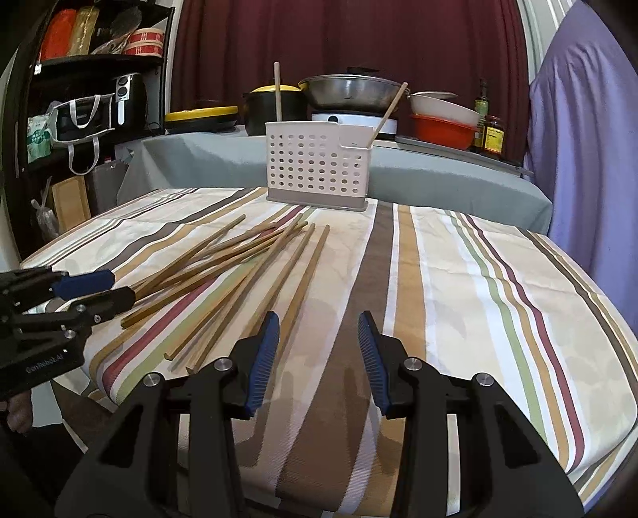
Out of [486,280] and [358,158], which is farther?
[358,158]

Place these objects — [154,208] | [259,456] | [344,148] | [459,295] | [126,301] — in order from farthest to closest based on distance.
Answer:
[154,208] → [344,148] → [459,295] → [126,301] → [259,456]

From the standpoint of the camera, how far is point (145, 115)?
0.811 meters

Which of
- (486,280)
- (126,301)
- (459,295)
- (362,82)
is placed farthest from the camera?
(362,82)

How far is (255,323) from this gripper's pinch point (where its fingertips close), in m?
0.062

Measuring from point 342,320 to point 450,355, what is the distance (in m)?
0.083

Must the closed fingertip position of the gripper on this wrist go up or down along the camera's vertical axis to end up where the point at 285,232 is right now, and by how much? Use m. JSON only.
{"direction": "up", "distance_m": 0.066}

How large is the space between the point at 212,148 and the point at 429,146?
59.8cm

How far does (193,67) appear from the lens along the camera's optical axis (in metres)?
0.892

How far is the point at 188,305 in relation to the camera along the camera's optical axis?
17.8 cm

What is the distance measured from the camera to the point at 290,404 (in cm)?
11.4

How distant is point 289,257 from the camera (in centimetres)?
25.5

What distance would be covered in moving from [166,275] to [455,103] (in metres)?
1.143

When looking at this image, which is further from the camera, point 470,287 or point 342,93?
point 342,93

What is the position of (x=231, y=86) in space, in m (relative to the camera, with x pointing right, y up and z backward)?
(-0.449, 0.871, -0.970)

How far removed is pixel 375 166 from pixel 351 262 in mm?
344

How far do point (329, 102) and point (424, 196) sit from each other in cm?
34.6

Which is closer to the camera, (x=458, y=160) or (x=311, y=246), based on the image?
(x=311, y=246)

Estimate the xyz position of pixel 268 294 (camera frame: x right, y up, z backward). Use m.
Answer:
(-0.041, -0.030, -0.196)

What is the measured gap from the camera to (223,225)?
1.093 feet

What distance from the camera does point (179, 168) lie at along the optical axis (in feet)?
2.205

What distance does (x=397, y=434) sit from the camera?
9.7cm

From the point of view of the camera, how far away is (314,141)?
368mm

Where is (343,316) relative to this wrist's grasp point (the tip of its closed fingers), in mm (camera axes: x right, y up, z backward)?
(17, -8, -50)

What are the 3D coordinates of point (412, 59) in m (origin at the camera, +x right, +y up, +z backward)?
(0.394, 0.835, -0.729)

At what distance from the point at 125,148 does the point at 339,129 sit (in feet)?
3.525

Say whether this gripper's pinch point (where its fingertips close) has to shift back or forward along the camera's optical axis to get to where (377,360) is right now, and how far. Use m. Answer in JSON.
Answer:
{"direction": "back", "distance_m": 0.046}
